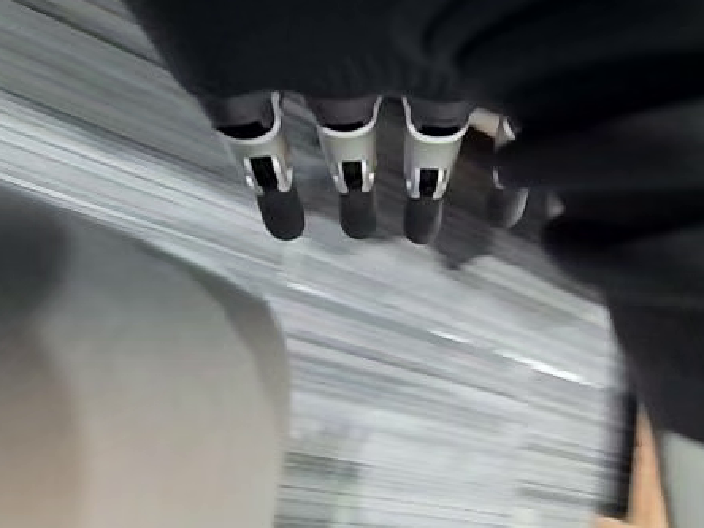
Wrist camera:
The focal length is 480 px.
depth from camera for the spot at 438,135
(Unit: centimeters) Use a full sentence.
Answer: The camera is separated from the spot at 438,135 by 14.7 cm.
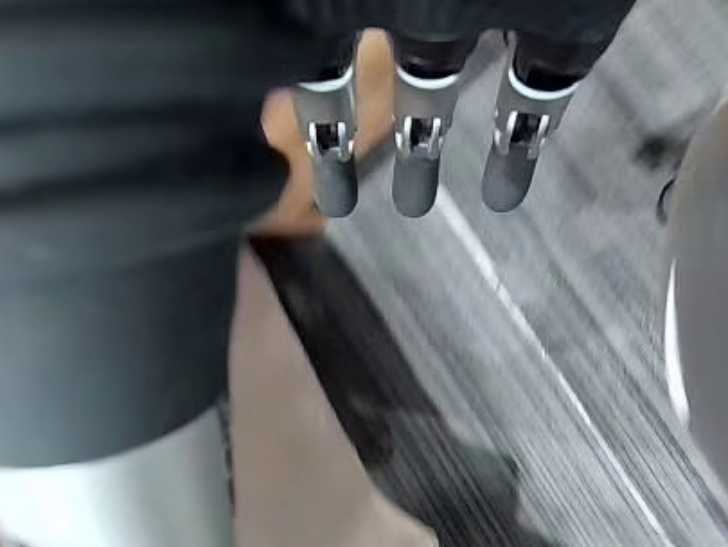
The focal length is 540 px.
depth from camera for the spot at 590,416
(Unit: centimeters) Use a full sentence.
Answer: The camera is separated from the spot at 590,416 by 65.2 cm.
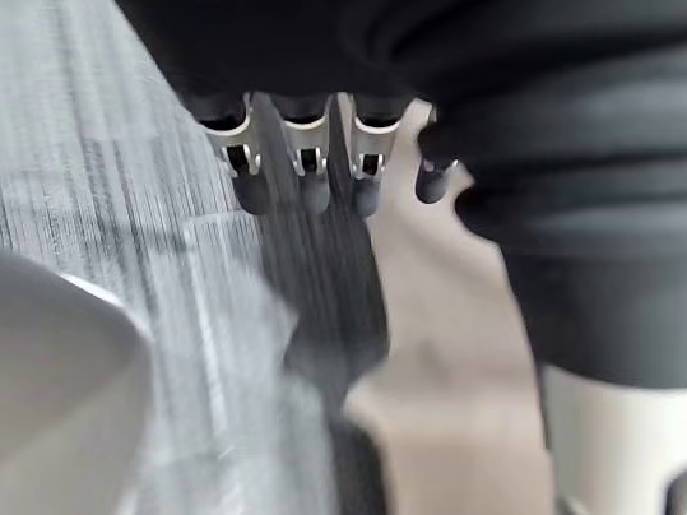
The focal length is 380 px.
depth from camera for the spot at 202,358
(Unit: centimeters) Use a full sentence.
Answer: The camera is separated from the spot at 202,358 by 56.7 cm.
